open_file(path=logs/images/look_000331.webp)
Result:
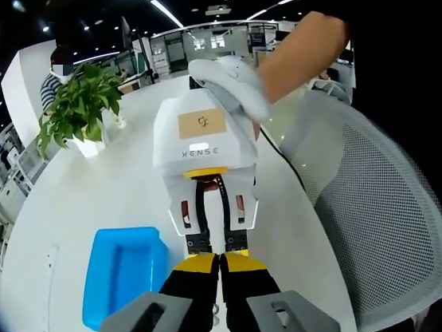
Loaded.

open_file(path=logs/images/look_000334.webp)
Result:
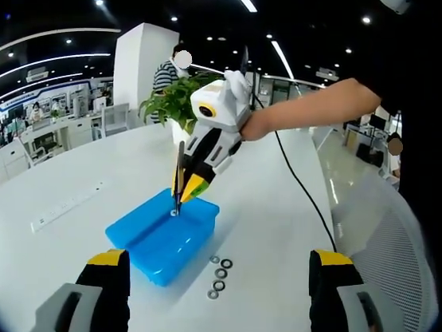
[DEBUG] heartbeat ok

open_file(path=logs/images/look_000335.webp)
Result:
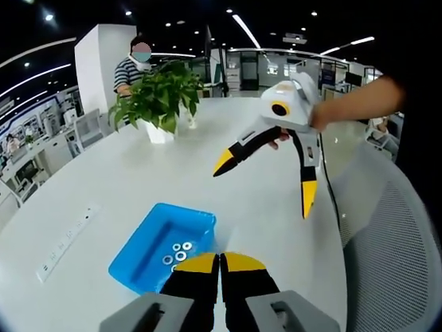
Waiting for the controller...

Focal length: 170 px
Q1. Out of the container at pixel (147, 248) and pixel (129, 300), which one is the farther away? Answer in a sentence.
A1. The container at pixel (147, 248) is the farther one.

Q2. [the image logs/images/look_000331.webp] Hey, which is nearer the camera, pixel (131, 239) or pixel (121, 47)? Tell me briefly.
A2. Going with pixel (131, 239).

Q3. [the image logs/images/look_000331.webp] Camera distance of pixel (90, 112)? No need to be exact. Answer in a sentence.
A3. Its depth is about 40 centimeters.

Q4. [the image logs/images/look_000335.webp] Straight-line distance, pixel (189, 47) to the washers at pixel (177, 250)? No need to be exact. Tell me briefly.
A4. About 597 centimeters.

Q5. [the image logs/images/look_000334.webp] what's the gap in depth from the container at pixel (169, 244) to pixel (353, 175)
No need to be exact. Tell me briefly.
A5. Looks like 255 centimeters.

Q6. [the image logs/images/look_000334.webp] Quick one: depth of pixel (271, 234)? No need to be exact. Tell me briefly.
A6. 30 centimeters.

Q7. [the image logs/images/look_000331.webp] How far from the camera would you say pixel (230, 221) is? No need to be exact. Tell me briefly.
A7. 15 centimeters, roughly.

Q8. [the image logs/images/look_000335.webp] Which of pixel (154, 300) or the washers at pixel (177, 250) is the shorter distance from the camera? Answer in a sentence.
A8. It looks like pixel (154, 300) is nearer.

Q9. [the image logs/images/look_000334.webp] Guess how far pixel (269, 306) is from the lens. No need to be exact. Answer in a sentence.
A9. It's about 16 centimeters away.

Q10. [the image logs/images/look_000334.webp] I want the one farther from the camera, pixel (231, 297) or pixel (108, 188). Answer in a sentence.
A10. I'd go with pixel (108, 188).

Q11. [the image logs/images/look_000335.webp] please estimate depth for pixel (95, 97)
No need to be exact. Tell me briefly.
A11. Maybe 230 centimeters.

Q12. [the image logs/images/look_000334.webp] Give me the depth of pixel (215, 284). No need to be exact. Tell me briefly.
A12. Maybe 20 centimeters.

